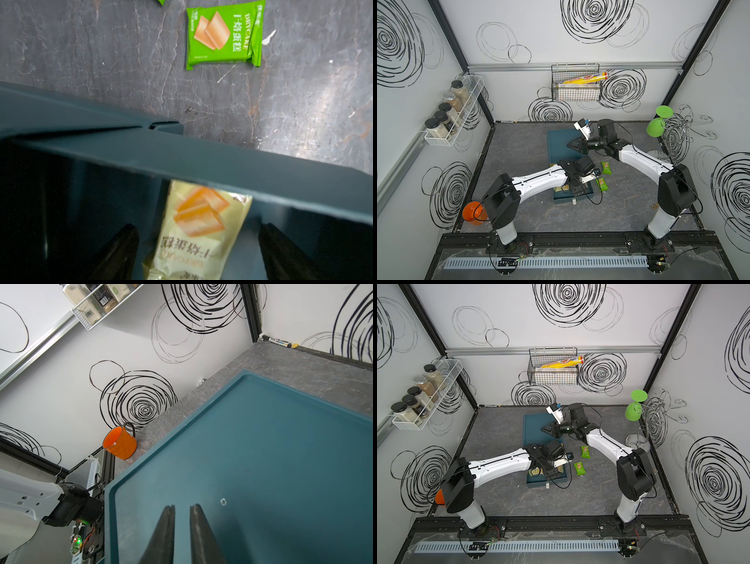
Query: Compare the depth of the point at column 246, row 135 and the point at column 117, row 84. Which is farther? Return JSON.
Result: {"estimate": "point at column 117, row 84"}
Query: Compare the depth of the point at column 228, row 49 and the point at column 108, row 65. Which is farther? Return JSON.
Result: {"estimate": "point at column 108, row 65"}
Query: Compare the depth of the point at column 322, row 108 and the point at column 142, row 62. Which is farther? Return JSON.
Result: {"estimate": "point at column 142, row 62"}
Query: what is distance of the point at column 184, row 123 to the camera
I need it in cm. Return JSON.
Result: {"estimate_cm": 17.7}
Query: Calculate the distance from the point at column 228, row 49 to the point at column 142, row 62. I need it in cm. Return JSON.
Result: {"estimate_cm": 9.5}
